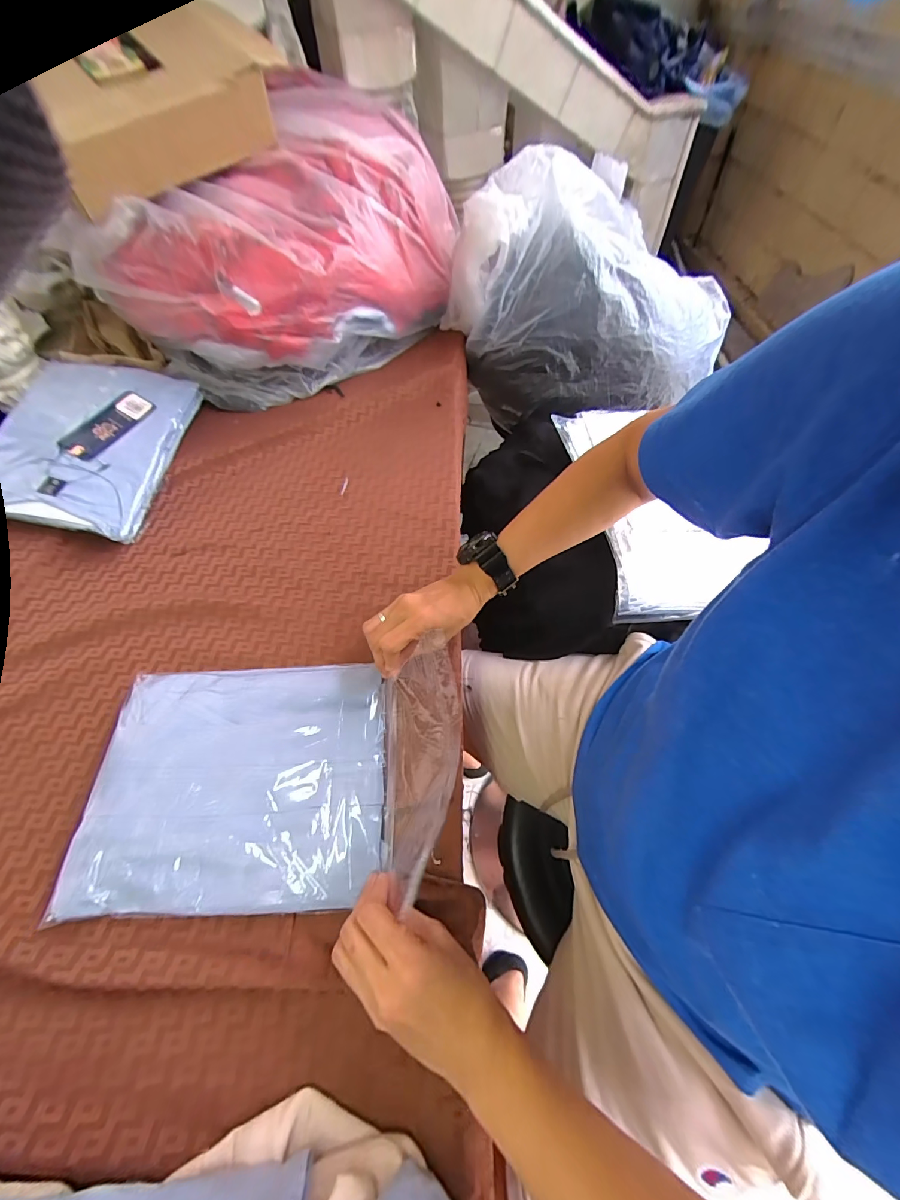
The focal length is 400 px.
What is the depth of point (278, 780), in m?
0.370
